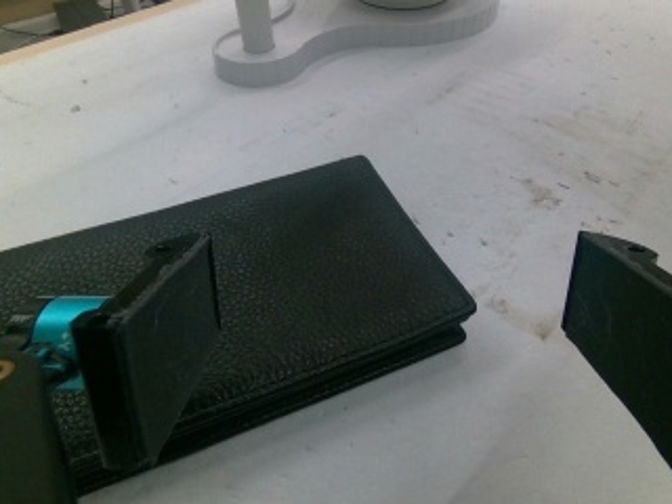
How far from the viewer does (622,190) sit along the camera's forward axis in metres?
0.209

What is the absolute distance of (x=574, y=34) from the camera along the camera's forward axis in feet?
1.077

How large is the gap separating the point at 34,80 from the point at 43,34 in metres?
2.071

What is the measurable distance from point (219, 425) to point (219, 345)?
0.023 m

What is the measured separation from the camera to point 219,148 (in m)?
0.241

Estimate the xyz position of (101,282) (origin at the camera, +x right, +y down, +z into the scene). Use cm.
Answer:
(-7.8, 1.0, 15.5)

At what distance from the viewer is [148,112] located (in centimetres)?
26.8

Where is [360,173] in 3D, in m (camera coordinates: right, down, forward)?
(0.010, -0.033, 0.194)

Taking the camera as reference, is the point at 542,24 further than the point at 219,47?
Yes

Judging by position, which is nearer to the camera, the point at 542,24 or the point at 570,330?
the point at 570,330

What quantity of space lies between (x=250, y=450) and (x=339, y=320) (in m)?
0.046

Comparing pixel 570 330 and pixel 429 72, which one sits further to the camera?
pixel 429 72

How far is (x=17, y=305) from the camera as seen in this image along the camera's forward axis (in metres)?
0.149

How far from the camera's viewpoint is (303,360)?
136 mm

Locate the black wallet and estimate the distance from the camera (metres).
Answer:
(326, 261), 0.162 metres

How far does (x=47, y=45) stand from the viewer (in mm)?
337

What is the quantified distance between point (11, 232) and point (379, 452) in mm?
182

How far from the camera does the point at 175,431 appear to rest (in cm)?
12.7
